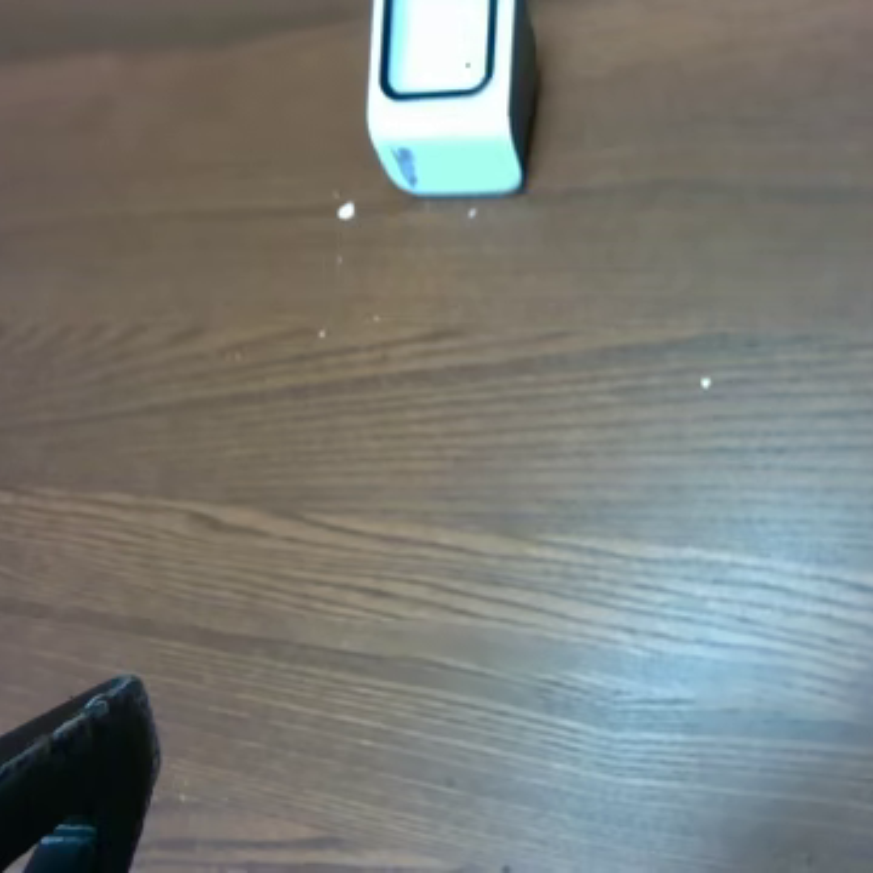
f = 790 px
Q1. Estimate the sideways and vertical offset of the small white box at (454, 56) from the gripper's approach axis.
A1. left 47 millimetres, up 81 millimetres

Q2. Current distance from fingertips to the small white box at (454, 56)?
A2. ~438 millimetres

